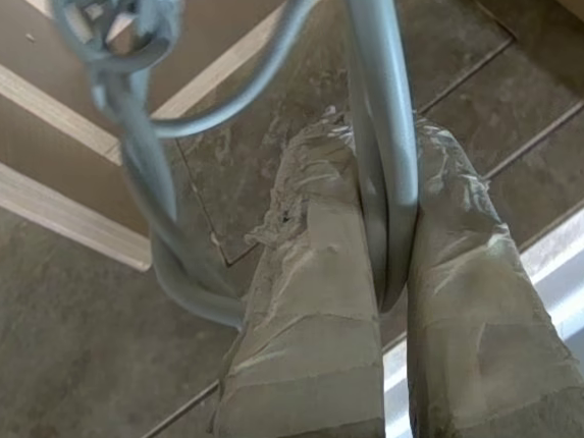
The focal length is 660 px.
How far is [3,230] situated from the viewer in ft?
2.511

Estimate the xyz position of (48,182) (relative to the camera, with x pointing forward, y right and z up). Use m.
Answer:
(0.429, -0.157, 0.024)

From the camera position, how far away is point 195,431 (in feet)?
1.706

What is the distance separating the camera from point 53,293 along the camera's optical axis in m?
0.672

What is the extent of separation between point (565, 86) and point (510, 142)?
56mm

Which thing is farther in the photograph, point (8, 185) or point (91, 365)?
point (91, 365)

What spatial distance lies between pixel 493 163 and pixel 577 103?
7.1 cm

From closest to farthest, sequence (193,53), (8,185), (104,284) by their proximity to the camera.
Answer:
(8,185) < (193,53) < (104,284)

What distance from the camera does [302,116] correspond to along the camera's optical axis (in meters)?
0.592

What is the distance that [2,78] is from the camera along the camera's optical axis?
45.0cm

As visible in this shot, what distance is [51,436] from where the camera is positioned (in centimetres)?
59.4

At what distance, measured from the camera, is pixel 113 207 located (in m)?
0.479

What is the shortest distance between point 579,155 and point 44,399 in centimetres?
50.4

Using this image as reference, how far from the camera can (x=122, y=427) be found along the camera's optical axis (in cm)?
55.6

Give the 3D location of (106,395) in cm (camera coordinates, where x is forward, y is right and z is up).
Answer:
(58.0, -15.9, -15.1)

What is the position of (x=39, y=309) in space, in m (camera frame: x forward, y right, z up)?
(0.675, -0.253, -0.090)

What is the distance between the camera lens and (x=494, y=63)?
497 mm

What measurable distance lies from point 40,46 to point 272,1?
0.183 meters

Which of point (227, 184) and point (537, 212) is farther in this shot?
point (227, 184)

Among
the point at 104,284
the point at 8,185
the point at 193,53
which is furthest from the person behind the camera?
the point at 104,284

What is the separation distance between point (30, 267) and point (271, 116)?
313mm

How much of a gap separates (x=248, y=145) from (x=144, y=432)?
10.33 inches

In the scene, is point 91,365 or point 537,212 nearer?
point 537,212
